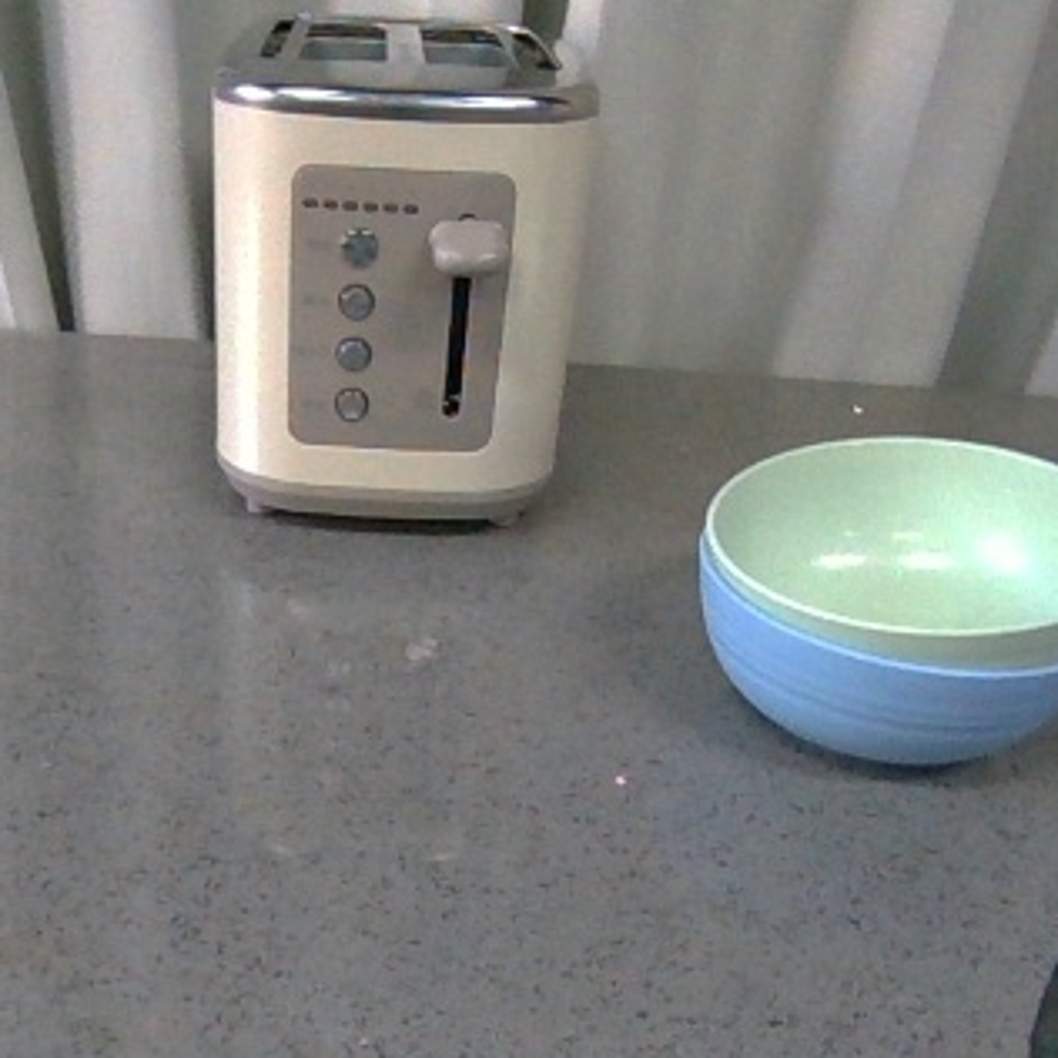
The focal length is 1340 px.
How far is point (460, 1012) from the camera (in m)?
0.35
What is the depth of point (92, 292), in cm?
79.9
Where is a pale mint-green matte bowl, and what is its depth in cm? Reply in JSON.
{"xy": [932, 550], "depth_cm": 50.2}
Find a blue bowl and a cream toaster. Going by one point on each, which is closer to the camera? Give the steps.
Blue bowl: pixel (858, 701), depth ≈ 41.5 cm
Cream toaster: pixel (403, 162), depth ≈ 49.4 cm
Depths: 41.5 < 49.4
Closer to the camera: blue bowl
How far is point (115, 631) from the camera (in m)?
0.51
